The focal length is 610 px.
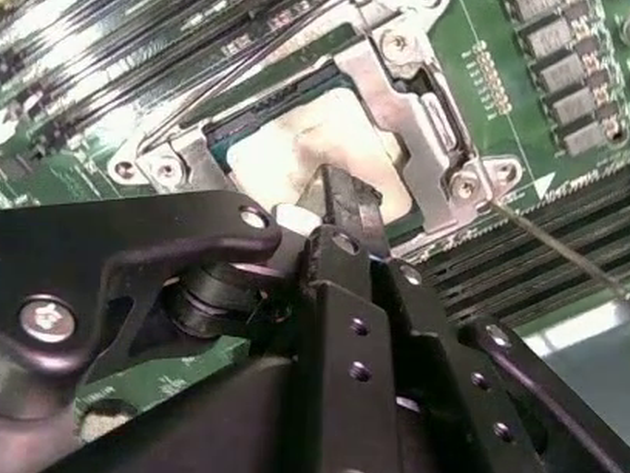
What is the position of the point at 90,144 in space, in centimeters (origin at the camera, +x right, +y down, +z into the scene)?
(-6.3, -2.6, 16.8)

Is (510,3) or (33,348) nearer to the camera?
(33,348)

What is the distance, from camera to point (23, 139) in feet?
0.496

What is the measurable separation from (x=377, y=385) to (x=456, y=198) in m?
0.104

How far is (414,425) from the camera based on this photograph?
0.093 meters

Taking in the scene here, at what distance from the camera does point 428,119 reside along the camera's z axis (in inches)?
6.18

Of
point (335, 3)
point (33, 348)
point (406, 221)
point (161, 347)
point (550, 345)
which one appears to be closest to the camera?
point (33, 348)

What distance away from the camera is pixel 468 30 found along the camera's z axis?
0.522ft

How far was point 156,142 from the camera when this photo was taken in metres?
0.167

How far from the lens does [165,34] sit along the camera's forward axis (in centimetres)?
15.3

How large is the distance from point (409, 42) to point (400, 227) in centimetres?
5.5

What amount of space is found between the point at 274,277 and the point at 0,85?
9.0 centimetres

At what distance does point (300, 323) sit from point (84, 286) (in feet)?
0.116

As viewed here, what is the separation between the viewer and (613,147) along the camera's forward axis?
179mm

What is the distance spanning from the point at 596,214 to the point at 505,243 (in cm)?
2.8

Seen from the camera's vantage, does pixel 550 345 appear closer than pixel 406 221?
No

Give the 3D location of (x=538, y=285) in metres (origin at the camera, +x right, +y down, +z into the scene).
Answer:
(0.072, 0.016, 0.200)

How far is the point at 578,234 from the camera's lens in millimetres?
190

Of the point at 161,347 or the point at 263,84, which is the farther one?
the point at 263,84

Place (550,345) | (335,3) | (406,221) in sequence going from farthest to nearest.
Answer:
(550,345), (406,221), (335,3)

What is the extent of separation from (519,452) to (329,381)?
29 millimetres

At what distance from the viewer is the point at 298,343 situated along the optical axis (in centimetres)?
9.5

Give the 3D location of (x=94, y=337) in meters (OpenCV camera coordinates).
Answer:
(-0.026, 0.012, 0.073)
